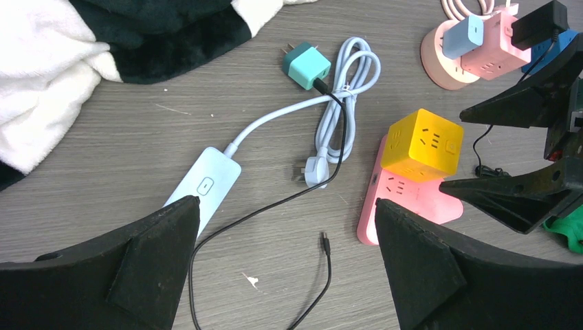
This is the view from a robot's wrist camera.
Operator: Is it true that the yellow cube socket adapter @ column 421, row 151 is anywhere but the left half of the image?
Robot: yes
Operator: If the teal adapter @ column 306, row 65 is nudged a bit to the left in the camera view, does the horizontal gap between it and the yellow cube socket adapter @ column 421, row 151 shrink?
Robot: no
